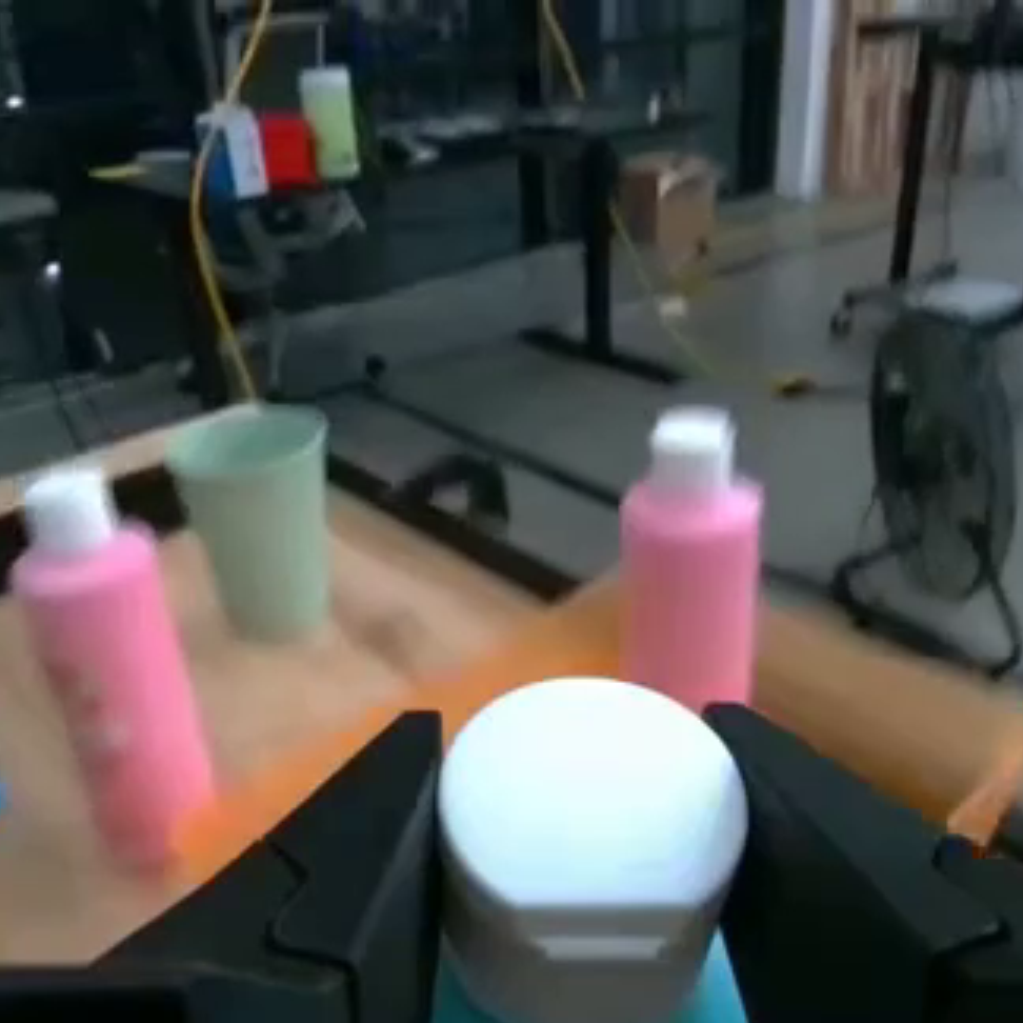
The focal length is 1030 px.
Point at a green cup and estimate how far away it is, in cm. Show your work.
Location: (260, 519)
Edges: (247, 408), (247, 636)
Apparent size = 636 - 408 = 228 px
True size ≈ 12.5 cm
Depth = focal length × true size / apparent size = 1030 × 12.5 / 228 = 56.5 cm
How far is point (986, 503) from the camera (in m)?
1.710
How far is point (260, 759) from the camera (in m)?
0.472
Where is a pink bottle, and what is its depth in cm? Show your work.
Location: (689, 506)
Edges: (624, 555), (760, 561)
Apparent size = √((760 - 624)² + (561 - 555)²) = 136 px
True size ≈ 4.9 cm
Depth = focal length × true size / apparent size = 1030 × 4.9 / 136 = 37.1 cm
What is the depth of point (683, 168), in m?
4.592
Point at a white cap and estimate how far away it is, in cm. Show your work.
Location: (71, 506)
Edges: (27, 522), (113, 500)
Apparent size = √((113 - 27)² + (522 - 500)²) = 89 px
True size ≈ 2.9 cm
Depth = focal length × true size / apparent size = 1030 × 2.9 / 89 = 33.6 cm
